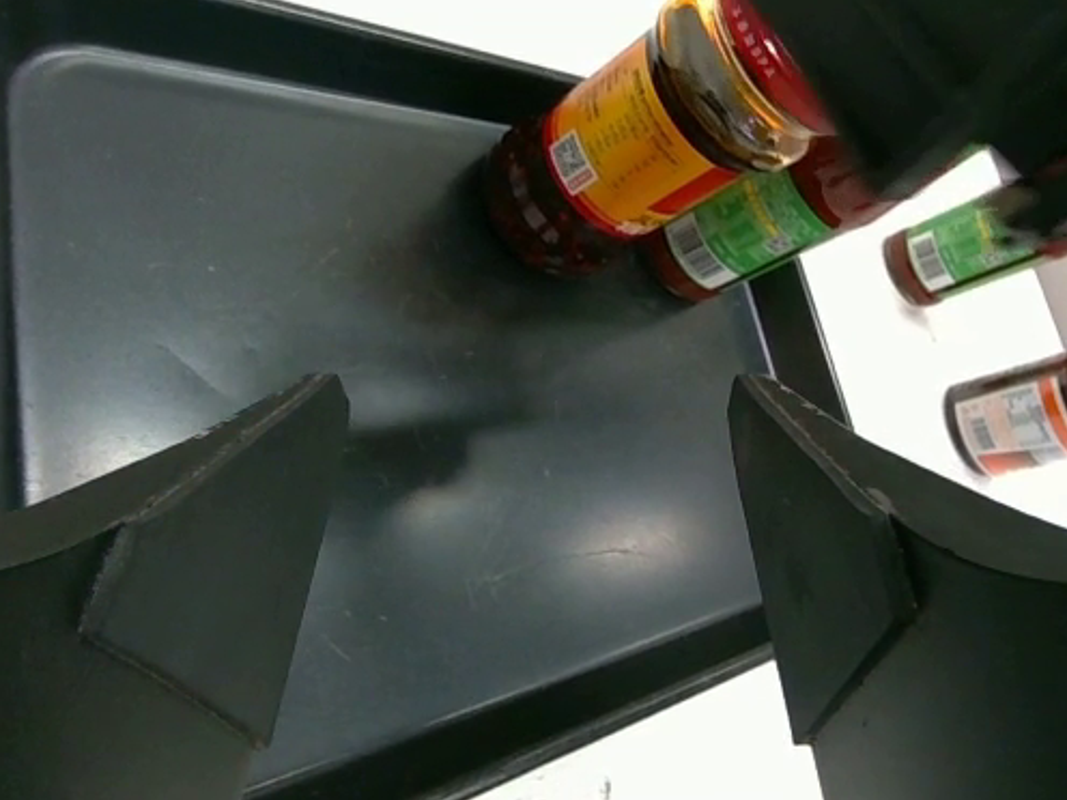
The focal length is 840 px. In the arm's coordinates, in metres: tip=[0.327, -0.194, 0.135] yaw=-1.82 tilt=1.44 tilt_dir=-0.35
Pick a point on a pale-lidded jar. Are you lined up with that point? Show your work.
Pale-lidded jar: at (1061, 407)
Where the gripper would land if lowered vertically: (270, 531)
Offset right in the image ≈ 0.398 m
Offset up in the image ≈ 0.119 m
Image right, in the arm's axes = (cos(yaw), sin(yaw)) = (cos(-1.82), sin(-1.82)) = (-0.247, -0.969)
Image up, in the arm's axes = (-sin(yaw), cos(yaw)) = (0.969, -0.247)
Move = offset right · image right + offset up · image up = 0.398 · (-0.247, -0.969) + 0.119 · (0.969, -0.247) = (0.017, -0.415) m
New position = tip + move = (0.327, -0.194) + (0.017, -0.415) = (0.344, -0.609) m
Length of the move = √(0.017² + (-0.415)²) = 0.415 m
Lined up (within 0.02 m)? 0.415 ≥ 0.02, so no
